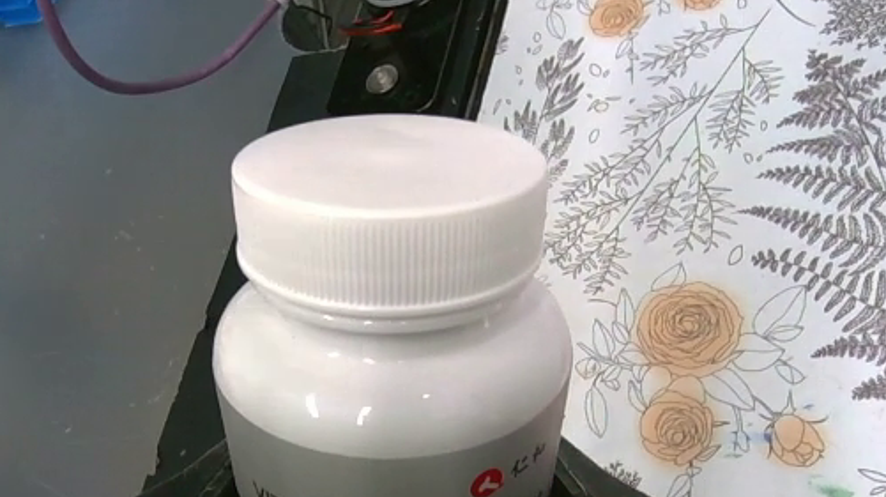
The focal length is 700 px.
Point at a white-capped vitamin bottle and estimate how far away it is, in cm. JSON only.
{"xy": [391, 425], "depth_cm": 7.9}
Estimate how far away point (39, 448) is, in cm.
39.7
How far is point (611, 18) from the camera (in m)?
0.347
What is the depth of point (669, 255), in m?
0.287
